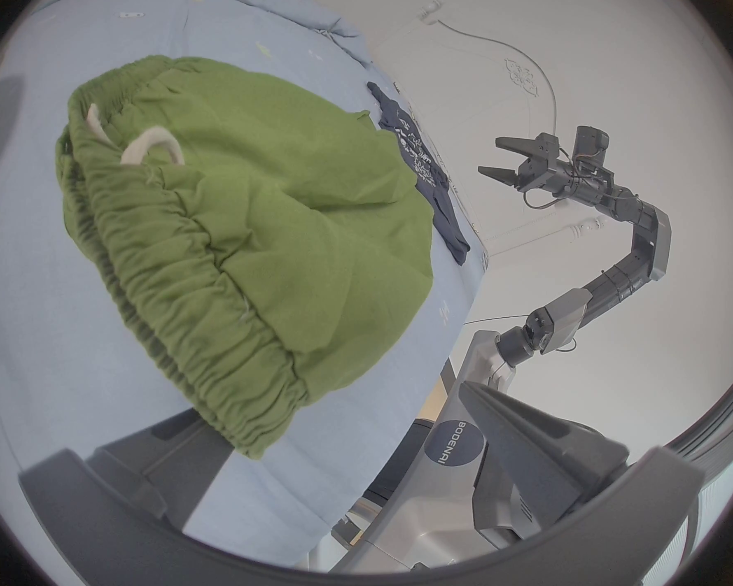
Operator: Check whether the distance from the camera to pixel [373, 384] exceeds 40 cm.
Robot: Nope
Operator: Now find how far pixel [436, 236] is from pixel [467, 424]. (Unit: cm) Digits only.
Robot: 36.3
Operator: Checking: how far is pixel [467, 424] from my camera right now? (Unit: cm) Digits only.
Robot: 25.2
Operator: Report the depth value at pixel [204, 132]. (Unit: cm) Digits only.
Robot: 8.6
